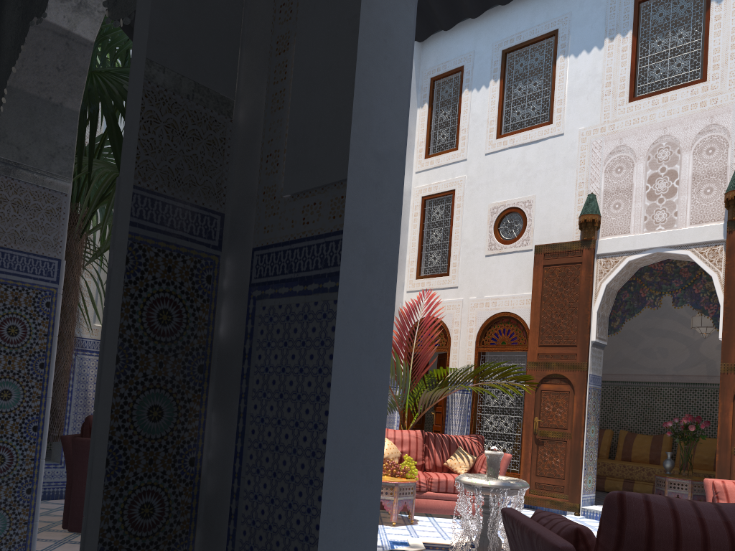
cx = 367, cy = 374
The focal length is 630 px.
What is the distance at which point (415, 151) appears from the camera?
741 centimetres

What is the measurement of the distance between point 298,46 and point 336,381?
34.0 inches

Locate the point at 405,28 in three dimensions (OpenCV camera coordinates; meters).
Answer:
(0.07, -0.66, 1.19)

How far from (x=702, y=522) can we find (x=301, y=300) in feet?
3.52

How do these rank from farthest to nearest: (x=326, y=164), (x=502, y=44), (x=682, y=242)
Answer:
(x=502, y=44) > (x=682, y=242) > (x=326, y=164)

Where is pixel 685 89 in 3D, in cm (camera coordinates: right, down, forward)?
(270, -243, 535)

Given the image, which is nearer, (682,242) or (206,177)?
(206,177)

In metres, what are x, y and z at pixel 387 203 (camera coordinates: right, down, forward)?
(0.04, -0.32, 1.16)

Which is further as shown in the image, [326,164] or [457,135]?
[457,135]

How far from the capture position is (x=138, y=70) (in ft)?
4.54

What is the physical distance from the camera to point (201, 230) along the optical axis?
1567 mm

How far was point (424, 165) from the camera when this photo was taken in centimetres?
729

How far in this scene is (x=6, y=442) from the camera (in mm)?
2235

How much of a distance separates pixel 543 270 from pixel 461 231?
1203 mm

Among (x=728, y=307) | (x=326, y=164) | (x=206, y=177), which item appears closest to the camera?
(x=326, y=164)

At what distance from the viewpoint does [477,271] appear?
6.65 metres

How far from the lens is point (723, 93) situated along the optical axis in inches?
202

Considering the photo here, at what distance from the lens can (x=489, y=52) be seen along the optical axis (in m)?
6.81

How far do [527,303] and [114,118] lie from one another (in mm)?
4463

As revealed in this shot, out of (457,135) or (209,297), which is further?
(457,135)

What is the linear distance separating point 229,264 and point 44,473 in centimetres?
363

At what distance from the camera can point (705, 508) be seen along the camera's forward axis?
153 cm

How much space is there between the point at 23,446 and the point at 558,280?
487 centimetres
